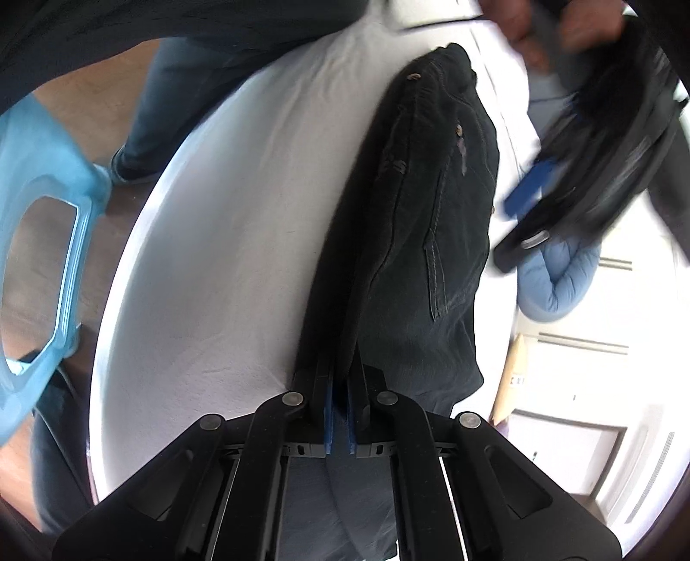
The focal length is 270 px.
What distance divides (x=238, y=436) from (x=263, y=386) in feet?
0.167

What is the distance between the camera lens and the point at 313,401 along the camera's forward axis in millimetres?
83

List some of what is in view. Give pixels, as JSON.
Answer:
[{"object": "white bed", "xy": [224, 242]}]

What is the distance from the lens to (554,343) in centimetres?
184.6

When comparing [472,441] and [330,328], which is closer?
[472,441]

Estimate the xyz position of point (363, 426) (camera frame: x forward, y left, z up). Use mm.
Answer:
(75, -7, -46)

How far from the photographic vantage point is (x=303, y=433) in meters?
0.073

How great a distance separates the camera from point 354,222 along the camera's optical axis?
0.493 ft

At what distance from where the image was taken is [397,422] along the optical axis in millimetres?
69

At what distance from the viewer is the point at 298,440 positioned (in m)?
0.070

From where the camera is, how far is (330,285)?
0.461 ft

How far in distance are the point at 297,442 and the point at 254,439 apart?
1.5cm

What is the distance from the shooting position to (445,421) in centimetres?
7.4

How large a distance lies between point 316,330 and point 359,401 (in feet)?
0.191

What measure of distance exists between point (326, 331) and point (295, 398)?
2.28 inches

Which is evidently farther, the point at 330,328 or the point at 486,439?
the point at 330,328

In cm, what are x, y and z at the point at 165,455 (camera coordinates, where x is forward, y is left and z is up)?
(5.0, 4.9, -4.8)
